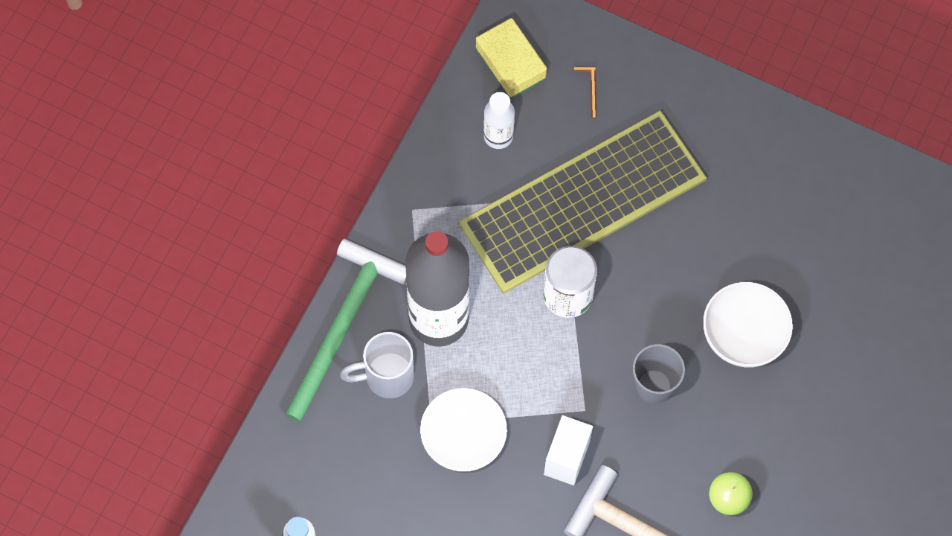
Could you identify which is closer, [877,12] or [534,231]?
[534,231]

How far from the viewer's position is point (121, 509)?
12.880 feet

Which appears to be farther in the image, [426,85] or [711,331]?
[426,85]

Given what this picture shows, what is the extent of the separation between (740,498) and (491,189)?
0.604 metres

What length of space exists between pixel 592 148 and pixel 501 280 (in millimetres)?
254

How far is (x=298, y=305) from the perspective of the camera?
4066 mm

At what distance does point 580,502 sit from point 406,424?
0.907 ft

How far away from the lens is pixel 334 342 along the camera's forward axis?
316.0cm

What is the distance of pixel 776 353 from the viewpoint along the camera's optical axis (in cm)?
315.3

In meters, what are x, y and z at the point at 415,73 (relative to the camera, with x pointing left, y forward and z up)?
(0.118, 4.237, 0.380)

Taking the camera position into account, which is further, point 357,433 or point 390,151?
point 390,151

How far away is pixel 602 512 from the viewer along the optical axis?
10.086 feet

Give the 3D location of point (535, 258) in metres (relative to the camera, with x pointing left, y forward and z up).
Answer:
(-0.089, 3.215, 0.014)

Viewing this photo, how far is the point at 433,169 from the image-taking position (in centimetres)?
328.4

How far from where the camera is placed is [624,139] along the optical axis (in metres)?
3.284

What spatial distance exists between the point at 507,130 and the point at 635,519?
613 millimetres

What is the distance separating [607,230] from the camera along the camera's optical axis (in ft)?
10.613
